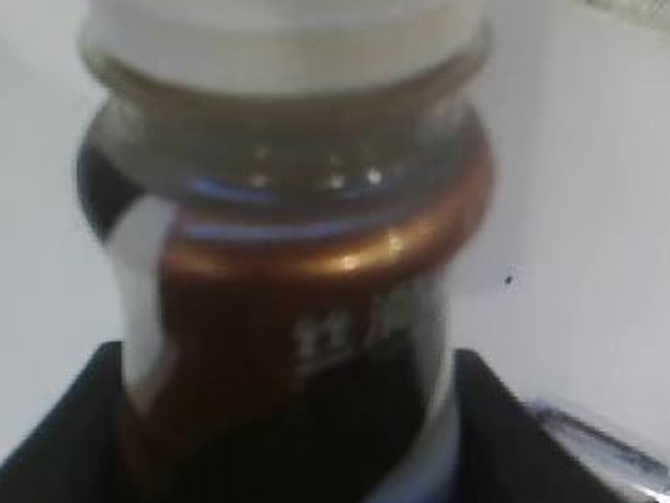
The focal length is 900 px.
> Distance between point (206, 213) and point (386, 235) please
Use meters.
0.054
> If I'm looking through this camera, how far away is point (437, 153), in meters?
0.275
> Say the depth of point (498, 478). Use meters.
0.090
> From this vantage point, how far off is point (206, 213), in meters?
0.261
> Which one is more distant from the lens: point (180, 498) or point (577, 48)?
point (577, 48)
> What is the depth value of point (399, 265), in meters?
0.273
> What's the spatial distance between point (437, 153) and point (180, 498), in meters?
0.203
> Depth estimate for point (386, 235), please. Use meters.
0.272
